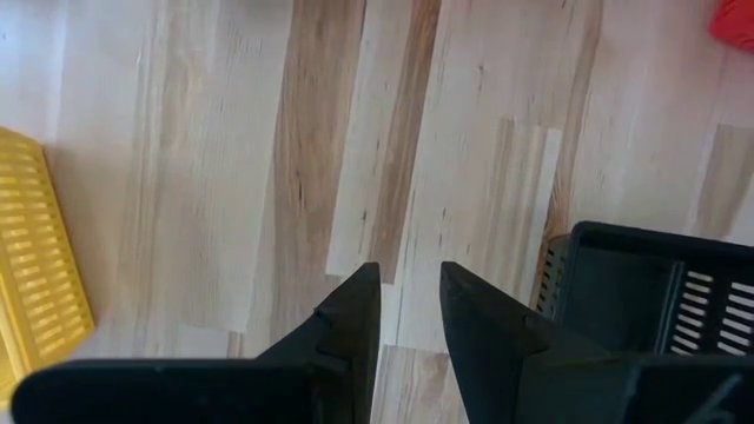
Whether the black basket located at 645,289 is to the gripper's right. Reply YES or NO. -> YES
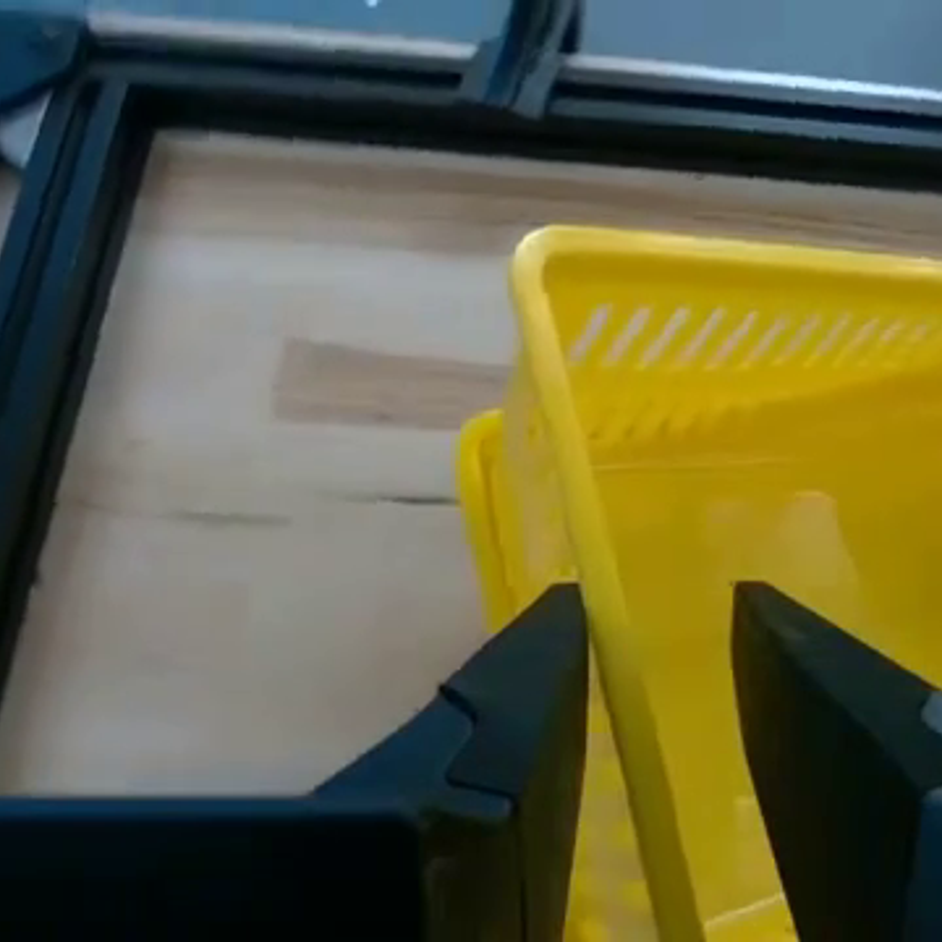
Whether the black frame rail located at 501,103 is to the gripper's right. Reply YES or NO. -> NO
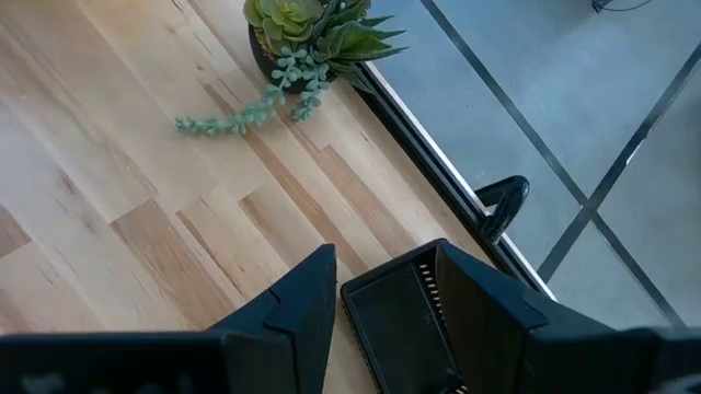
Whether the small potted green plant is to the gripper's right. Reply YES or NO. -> NO
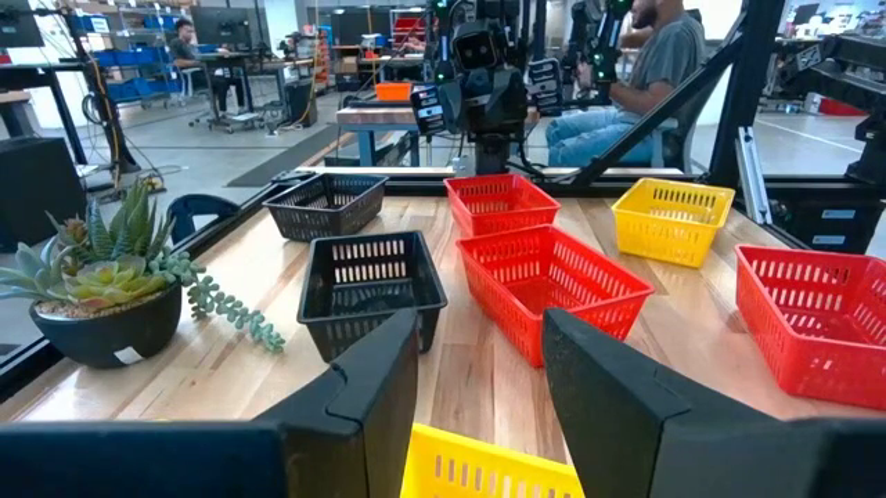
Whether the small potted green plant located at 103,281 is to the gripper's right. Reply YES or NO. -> NO
